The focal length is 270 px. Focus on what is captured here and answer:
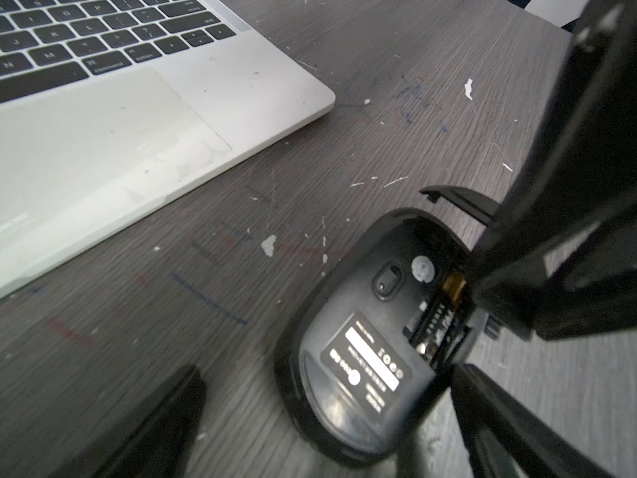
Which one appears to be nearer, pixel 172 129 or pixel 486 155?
pixel 172 129

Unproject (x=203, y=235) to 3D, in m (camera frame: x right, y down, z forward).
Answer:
(-0.053, -0.002, 0.125)

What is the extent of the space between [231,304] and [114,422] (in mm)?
49

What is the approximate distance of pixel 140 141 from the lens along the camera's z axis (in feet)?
0.442

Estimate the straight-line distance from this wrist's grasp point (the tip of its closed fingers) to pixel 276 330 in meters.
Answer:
0.027

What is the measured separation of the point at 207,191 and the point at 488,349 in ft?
0.508

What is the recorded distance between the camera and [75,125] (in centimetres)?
13.1

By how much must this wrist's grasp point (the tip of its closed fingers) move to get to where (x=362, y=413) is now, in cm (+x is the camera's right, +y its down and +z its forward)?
(1.2, 0.2, -1.4)

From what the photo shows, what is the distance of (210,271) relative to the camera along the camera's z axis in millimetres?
118

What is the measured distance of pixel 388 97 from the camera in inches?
8.07

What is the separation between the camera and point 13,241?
0.338ft

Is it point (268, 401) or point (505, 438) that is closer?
point (505, 438)

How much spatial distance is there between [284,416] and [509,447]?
69mm

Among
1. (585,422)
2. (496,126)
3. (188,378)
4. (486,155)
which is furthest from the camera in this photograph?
(496,126)

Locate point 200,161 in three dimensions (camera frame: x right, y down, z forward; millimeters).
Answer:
(-60, -38, 136)

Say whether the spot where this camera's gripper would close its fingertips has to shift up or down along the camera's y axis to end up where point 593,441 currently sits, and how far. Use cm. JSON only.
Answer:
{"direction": "down", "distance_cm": 3.5}

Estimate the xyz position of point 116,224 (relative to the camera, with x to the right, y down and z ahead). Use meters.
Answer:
(-0.086, -0.006, 0.115)

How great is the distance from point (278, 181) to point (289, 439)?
0.110 metres

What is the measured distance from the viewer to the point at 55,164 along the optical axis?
4.74 inches

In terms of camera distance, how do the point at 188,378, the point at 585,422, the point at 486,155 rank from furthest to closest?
the point at 486,155
the point at 585,422
the point at 188,378

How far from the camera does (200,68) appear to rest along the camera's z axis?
169 millimetres

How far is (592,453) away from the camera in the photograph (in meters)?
0.115

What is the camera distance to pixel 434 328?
0.311 feet

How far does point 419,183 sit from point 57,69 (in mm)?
216

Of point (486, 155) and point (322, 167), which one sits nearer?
point (322, 167)

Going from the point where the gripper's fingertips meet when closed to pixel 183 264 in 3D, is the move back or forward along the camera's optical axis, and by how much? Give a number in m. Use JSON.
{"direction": "forward", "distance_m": 0.020}

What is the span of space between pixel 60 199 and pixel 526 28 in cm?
51.3
